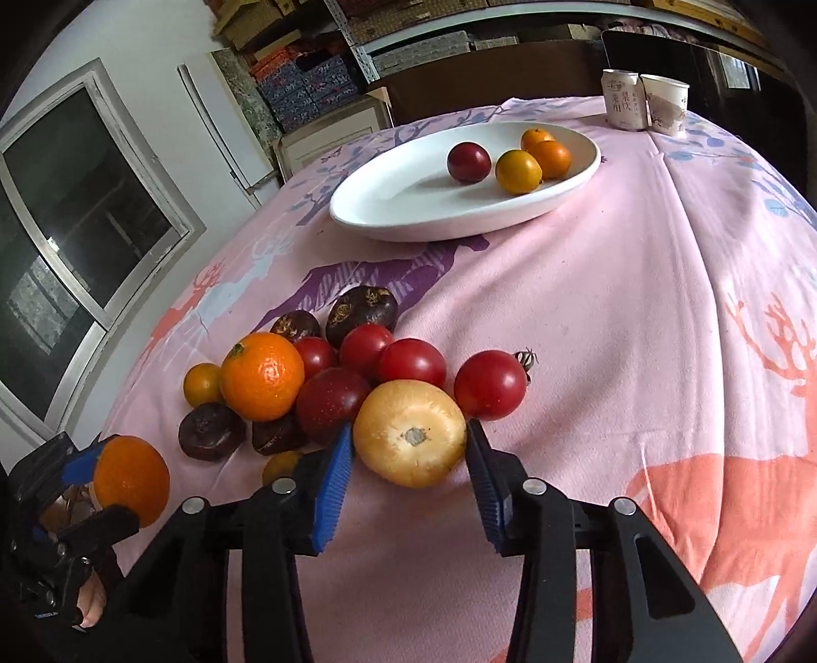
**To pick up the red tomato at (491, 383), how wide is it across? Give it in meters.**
0.030

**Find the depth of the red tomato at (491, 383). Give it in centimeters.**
11.9

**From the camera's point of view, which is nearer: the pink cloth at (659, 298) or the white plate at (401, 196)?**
pink cloth

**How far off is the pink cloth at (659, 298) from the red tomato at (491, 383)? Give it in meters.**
0.111

